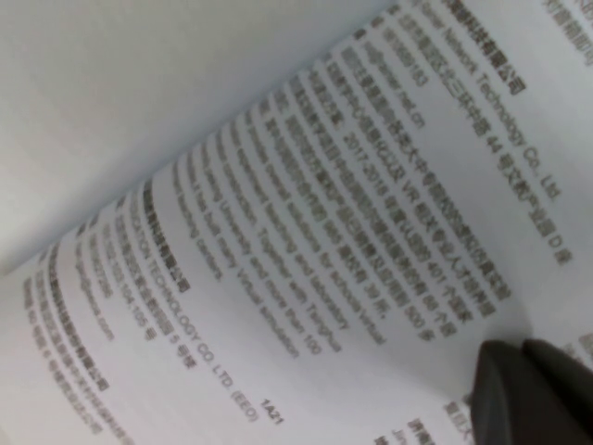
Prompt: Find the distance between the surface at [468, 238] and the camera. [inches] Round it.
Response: That's 5 inches.

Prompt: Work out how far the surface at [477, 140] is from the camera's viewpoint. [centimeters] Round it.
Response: 13 centimeters or so.

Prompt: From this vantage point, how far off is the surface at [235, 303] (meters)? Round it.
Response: Depth: 0.14 meters.

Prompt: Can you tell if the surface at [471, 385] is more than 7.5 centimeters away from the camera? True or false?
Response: True.

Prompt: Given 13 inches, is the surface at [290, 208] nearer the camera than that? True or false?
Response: True.

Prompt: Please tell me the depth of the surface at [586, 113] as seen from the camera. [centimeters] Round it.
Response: 12 centimeters, roughly.

